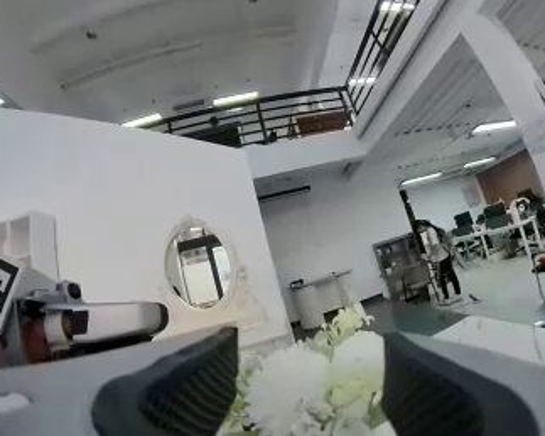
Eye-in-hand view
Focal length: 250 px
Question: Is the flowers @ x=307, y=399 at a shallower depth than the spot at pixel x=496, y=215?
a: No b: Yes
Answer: b

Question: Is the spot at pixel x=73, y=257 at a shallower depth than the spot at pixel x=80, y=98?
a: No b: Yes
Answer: b

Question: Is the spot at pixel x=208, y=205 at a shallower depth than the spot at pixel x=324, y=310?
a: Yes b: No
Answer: a

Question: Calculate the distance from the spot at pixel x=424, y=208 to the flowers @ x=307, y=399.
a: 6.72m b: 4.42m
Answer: a

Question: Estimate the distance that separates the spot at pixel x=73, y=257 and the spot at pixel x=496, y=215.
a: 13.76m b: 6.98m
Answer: b

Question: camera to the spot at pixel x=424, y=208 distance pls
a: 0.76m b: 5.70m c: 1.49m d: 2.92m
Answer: b

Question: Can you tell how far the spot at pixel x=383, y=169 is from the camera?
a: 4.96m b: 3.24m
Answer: a

